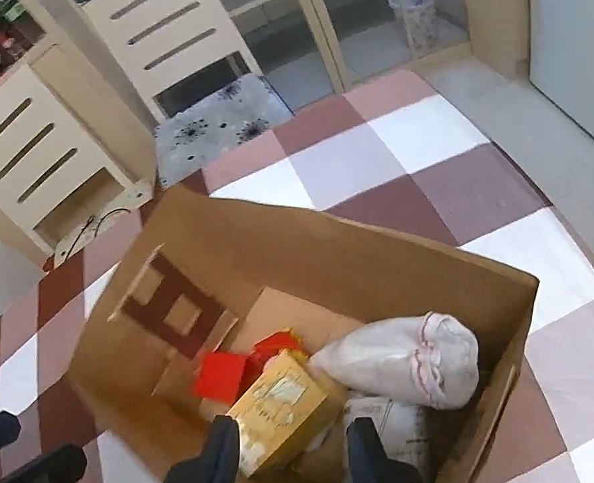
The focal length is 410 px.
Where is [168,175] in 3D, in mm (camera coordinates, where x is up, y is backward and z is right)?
(186, -1059, -342)

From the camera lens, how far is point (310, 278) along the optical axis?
0.976 ft

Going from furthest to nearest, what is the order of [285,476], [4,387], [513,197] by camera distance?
[4,387], [513,197], [285,476]

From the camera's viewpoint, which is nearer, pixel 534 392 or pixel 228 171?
pixel 534 392

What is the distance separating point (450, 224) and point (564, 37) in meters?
1.289

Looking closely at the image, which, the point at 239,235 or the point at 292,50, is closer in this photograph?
the point at 239,235

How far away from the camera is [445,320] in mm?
216

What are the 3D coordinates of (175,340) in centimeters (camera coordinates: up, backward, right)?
(-7.3, -29.2, -9.2)

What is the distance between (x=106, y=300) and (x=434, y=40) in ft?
6.381

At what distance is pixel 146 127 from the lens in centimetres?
116.6

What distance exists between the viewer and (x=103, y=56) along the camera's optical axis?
3.549 ft

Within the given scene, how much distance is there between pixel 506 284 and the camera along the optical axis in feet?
0.553

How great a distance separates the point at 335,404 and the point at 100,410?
0.504 feet

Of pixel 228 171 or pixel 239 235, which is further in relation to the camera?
pixel 228 171

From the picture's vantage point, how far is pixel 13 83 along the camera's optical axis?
83.7cm

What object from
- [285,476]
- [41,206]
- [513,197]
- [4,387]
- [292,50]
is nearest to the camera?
[285,476]

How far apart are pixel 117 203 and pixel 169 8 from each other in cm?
61.1

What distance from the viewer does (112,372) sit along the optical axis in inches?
9.86

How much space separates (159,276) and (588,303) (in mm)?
347

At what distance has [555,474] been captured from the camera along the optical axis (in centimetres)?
22.4

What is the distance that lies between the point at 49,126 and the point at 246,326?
3.168 feet

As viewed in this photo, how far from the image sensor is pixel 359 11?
149.5 centimetres

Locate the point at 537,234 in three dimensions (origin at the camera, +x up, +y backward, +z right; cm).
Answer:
(1.6, -33.5, 22.4)
